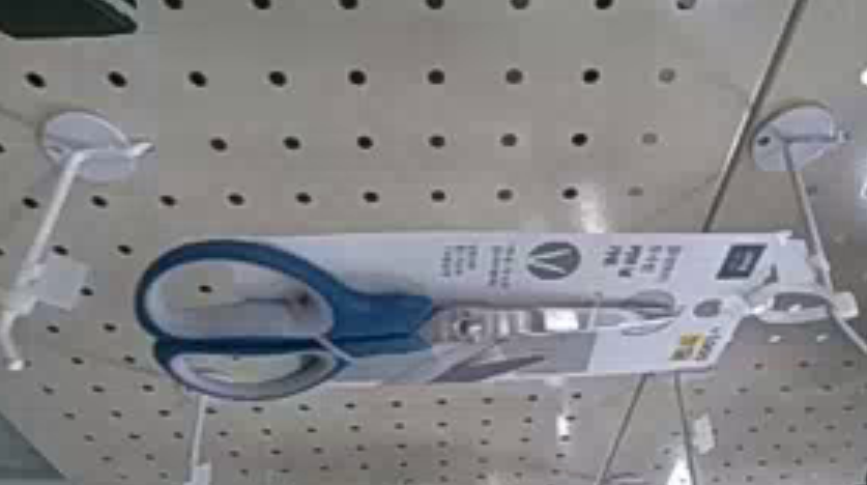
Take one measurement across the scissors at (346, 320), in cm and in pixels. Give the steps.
Actual span ≈ 17.2 cm
Edges: (141, 320), (669, 320)
Span in the image = 669 - 141 = 528 px
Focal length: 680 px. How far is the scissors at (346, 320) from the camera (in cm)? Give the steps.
Distance = focal length * actual span / span in the image = 680 * 17.2 / 528 = 22.2 cm
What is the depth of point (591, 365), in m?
0.253
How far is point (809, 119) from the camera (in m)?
0.272
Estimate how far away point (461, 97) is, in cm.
25.7
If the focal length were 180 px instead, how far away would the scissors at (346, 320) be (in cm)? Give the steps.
Distance = focal length * actual span / span in the image = 180 * 17.2 / 528 = 5.9 cm
